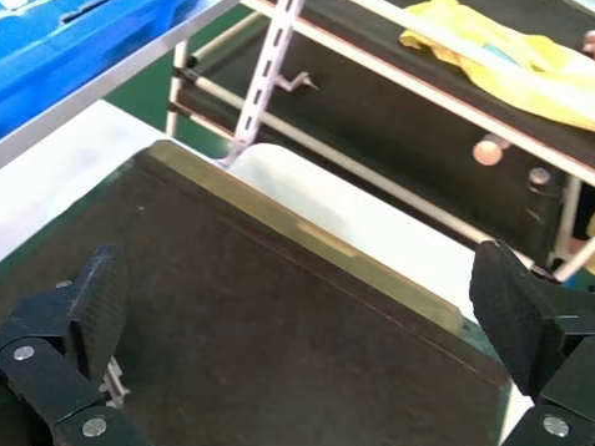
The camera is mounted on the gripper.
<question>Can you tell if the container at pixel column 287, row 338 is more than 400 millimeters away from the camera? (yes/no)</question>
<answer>Yes.</answer>
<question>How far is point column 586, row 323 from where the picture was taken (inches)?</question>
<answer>5 inches.</answer>
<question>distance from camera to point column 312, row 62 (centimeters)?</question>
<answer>164 centimeters.</answer>
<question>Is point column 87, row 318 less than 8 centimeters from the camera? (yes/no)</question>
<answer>No.</answer>
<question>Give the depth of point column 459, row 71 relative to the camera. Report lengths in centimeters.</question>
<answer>127 centimeters.</answer>
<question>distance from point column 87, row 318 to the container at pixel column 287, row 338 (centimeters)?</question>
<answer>45 centimeters.</answer>
